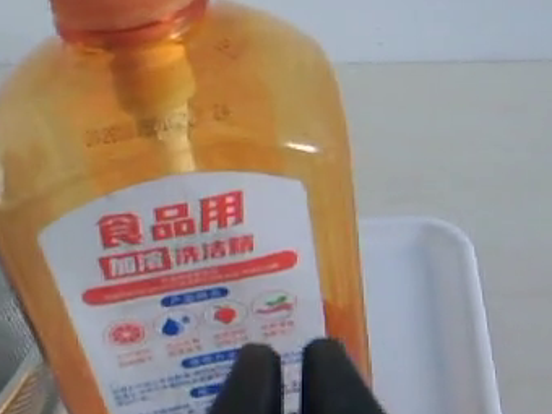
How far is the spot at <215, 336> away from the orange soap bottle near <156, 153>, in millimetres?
58
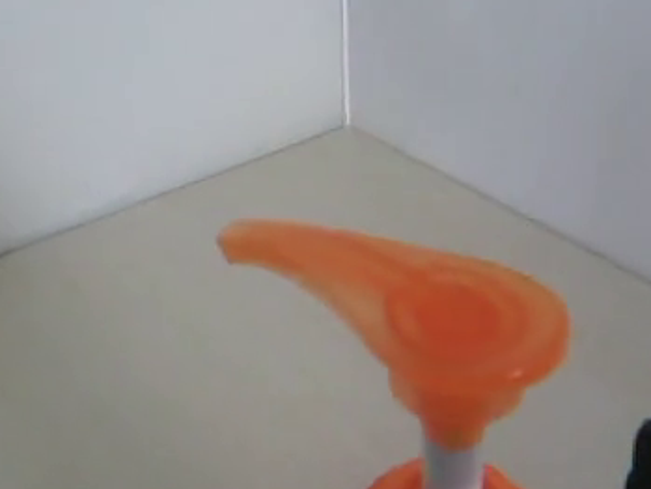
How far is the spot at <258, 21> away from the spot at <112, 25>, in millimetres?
120
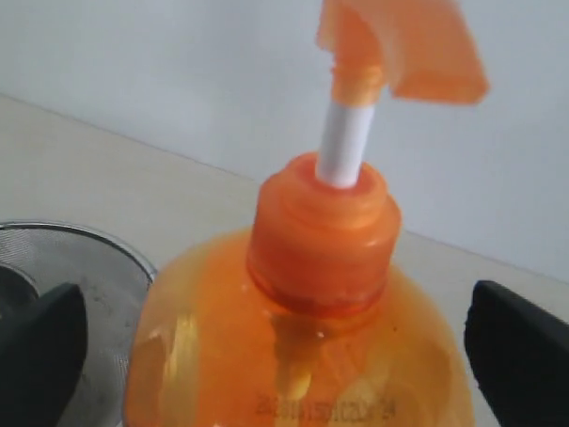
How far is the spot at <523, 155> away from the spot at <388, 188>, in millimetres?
139
